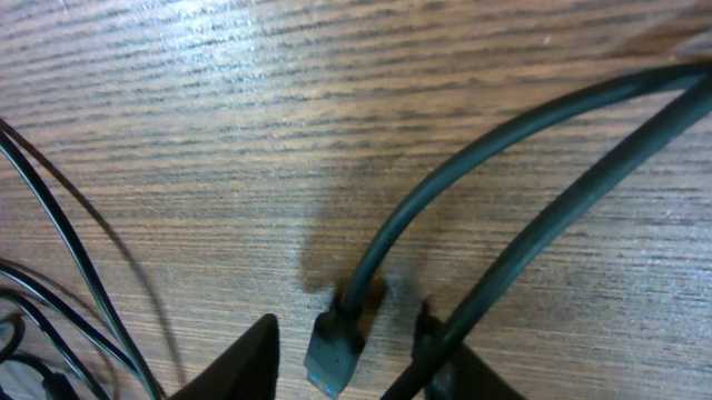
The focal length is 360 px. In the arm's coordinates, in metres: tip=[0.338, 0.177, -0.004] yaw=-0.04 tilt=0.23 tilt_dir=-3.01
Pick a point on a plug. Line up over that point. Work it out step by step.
Plug: at (337, 342)
Spot straight below the gripper: (352, 328)
Gap right in the picture ≈ -0.004 m
Gap up in the picture ≈ -0.004 m
Picture right, in the arm's axes = (cos(yaw), sin(yaw)) = (cos(-0.04), sin(-0.04)) = (0.999, -0.040)
Picture up, in the arm's axes = (-sin(yaw), cos(yaw)) = (0.040, 0.999)
Move = gap right × picture right + gap up × picture up = -0.004 × (0.999, -0.040) + (-0.004) × (0.040, 0.999) = (-0.004, -0.004) m
Target = tip + move = (0.338, 0.177) + (-0.004, -0.004) = (0.334, 0.173) m
Length of the move = √((-0.004)² + (-0.004)²) = 0.006 m
Lined up before moving (within 0.02 m)? 0.006 < 0.02, so yes
